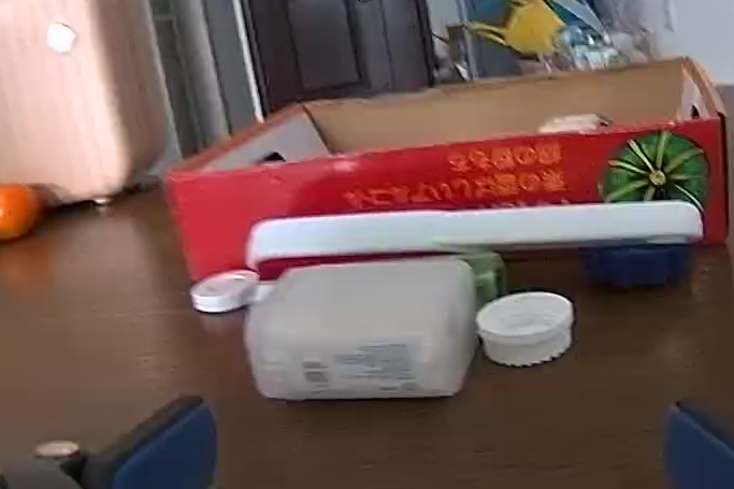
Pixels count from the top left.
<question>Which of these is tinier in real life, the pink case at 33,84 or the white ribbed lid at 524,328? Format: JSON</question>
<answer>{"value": "white ribbed lid"}</answer>
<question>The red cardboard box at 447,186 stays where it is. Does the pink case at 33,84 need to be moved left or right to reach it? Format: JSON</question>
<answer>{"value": "right"}</answer>
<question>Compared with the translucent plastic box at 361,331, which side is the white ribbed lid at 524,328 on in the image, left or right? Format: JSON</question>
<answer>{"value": "right"}</answer>
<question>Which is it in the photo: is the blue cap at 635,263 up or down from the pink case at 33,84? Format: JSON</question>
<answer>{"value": "down"}</answer>
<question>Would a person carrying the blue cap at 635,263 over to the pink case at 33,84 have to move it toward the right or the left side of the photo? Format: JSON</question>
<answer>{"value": "left"}</answer>
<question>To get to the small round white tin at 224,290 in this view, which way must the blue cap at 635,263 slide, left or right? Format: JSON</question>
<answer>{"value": "left"}</answer>
